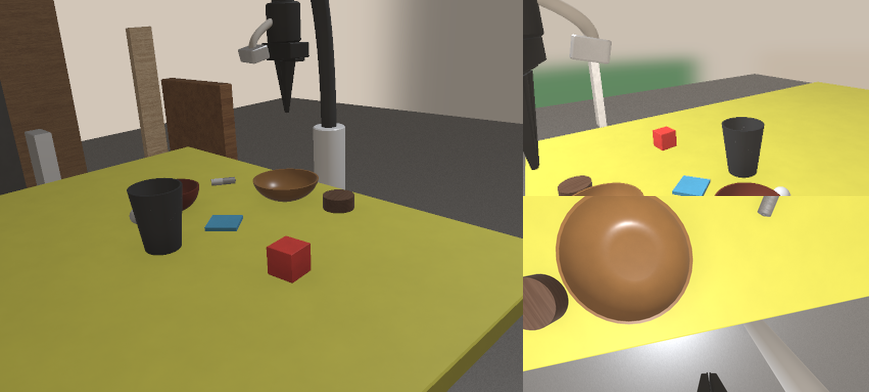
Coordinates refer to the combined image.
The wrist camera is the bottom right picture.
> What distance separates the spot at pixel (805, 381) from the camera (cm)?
It's roughly 56.8 cm from the lens.
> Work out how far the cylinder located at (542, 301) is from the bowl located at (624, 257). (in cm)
Straight line: 9.1 cm.
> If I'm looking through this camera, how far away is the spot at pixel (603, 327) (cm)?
Around 26.2 cm.
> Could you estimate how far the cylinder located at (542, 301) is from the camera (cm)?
Roughly 22.9 cm.
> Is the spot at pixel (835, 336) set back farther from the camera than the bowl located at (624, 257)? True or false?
true
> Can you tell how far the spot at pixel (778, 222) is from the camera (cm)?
Close to 24.0 cm.
